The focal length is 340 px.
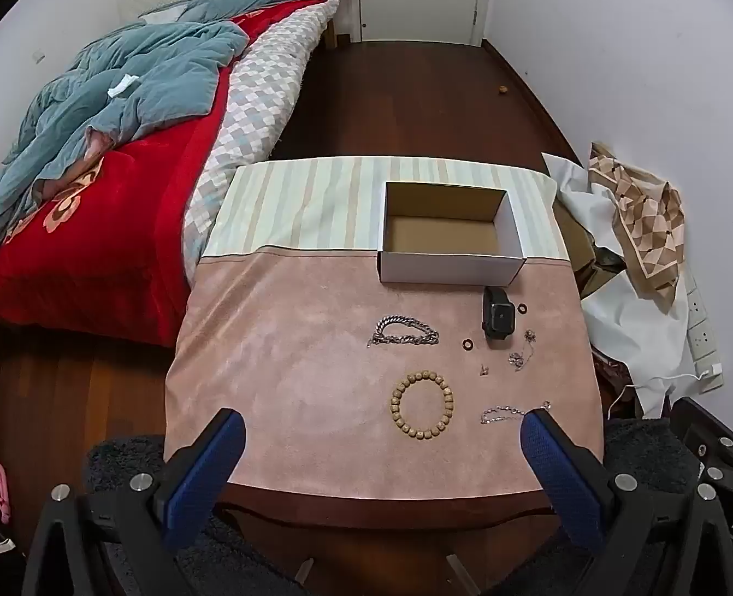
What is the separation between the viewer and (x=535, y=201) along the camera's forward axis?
1.672ft

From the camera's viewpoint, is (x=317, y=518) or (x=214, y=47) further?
(x=214, y=47)

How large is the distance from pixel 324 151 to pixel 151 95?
77.2cm

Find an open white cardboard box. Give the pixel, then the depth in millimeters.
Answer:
[450, 265], 393 millimeters

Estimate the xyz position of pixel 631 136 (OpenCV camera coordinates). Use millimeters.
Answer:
(857, -547, 748)

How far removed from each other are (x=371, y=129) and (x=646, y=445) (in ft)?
4.63

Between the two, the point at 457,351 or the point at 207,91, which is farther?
the point at 207,91

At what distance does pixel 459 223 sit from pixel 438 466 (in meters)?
0.34

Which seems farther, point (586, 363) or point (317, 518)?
point (586, 363)

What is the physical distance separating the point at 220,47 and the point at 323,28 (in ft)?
2.34

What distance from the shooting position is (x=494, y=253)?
0.46m

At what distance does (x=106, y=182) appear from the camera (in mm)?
518

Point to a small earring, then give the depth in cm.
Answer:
(484, 370), 38.1 cm

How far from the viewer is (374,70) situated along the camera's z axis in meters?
1.62

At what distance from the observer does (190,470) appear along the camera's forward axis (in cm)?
7.2

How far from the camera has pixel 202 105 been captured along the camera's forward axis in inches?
23.34

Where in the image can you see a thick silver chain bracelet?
[403, 331]

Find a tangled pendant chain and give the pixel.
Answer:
(522, 352)

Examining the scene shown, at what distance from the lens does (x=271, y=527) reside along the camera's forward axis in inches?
25.86

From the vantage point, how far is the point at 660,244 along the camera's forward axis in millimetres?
606

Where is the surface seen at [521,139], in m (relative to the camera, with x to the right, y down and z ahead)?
(0.695, -0.735, 1.288)

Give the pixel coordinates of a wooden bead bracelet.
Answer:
(423, 405)

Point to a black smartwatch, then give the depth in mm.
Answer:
(497, 315), 365 mm
